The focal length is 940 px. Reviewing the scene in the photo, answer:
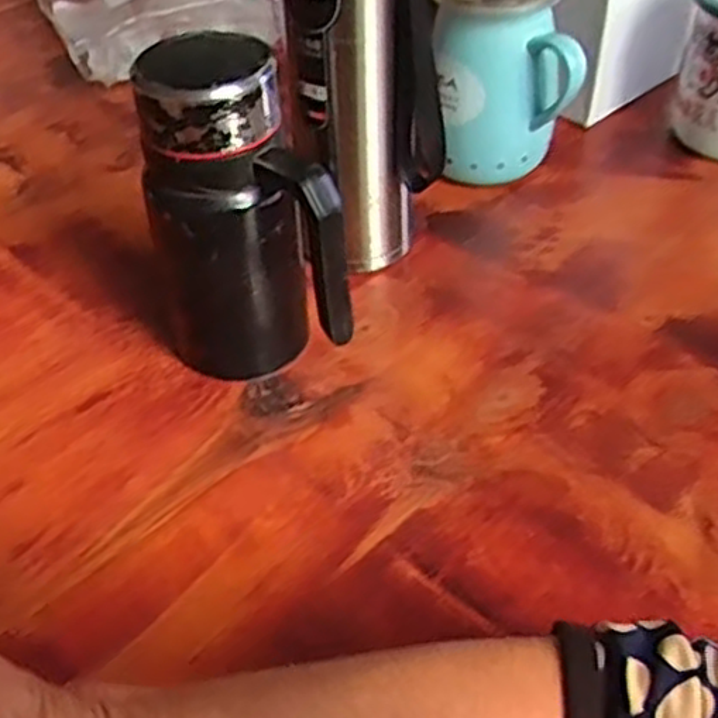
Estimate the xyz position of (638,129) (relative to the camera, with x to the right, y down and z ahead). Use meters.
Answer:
(0.184, -0.151, 0.662)

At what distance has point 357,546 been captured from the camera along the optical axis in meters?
0.407

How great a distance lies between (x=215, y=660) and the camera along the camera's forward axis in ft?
1.197

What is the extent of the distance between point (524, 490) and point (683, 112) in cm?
32.2

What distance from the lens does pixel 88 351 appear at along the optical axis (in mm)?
509

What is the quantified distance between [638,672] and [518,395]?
0.217 m

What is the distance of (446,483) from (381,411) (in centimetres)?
5.5

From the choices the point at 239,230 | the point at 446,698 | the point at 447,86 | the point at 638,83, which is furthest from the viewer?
the point at 638,83

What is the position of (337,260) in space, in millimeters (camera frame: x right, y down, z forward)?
(-10, -43, 427)

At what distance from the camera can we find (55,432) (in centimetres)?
46.5

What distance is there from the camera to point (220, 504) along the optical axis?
42.8 centimetres

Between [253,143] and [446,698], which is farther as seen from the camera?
[253,143]

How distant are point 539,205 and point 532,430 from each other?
18.1 centimetres

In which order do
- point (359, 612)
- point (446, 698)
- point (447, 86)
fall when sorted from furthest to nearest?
point (447, 86) > point (359, 612) > point (446, 698)

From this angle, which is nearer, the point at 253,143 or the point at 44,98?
the point at 253,143

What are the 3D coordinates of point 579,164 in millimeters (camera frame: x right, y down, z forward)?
(145, -127, 658)

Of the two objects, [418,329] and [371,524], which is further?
[418,329]

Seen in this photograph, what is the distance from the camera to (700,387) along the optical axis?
1.572ft

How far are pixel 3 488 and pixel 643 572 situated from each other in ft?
0.965

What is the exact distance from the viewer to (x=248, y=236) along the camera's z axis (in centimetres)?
44.7

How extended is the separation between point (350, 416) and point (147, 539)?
0.119 m

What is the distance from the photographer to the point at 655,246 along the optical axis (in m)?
0.576

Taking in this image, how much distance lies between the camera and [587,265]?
0.546m
